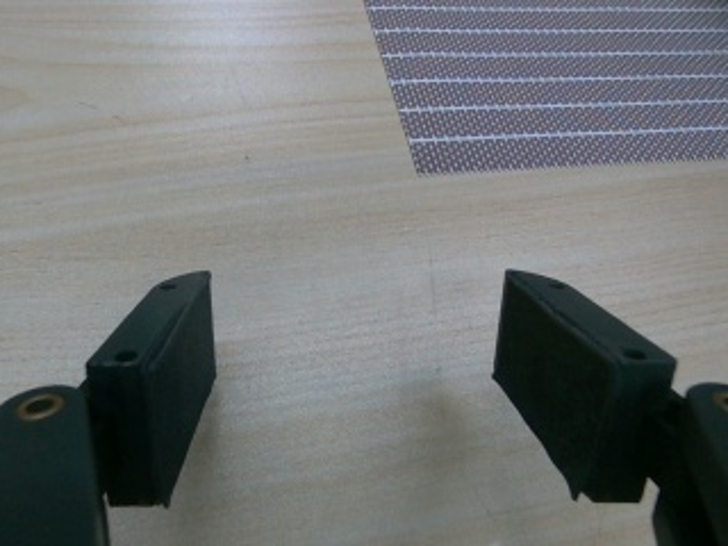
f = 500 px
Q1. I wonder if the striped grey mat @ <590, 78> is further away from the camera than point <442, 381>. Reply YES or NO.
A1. YES

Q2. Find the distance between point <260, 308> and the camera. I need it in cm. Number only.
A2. 12.4

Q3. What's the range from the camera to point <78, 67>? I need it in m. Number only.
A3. 0.148

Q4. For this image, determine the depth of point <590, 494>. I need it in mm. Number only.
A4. 76

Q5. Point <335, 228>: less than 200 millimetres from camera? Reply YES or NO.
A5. YES

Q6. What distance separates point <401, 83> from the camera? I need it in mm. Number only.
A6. 168

